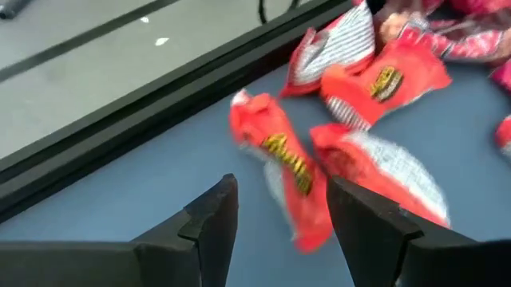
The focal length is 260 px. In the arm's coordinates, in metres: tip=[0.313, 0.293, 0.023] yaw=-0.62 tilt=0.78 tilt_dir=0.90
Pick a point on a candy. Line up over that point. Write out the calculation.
Candy: pixel (281, 163)
Spot straight below the gripper: (276, 200)
Error right in the picture ~ 0.001 m
Error up in the picture ~ 0.014 m
Picture right, in the arm's axes = (cos(yaw), sin(yaw)) = (cos(-0.62), sin(-0.62)) = (0.814, -0.581)
Picture up, in the arm's axes = (-sin(yaw), cos(yaw)) = (0.581, 0.814)
Move = error right * picture right + error up * picture up = 0.001 * (0.814, -0.581) + 0.014 * (0.581, 0.814) = (0.009, 0.011) m
Target = tip + move = (0.313, 0.293) + (0.009, 0.011) = (0.322, 0.304) m
Length of the move = sqrt(0.009**2 + 0.011**2) = 0.014 m
Already lined up (within 0.02 m)? 0.014 < 0.02, so yes
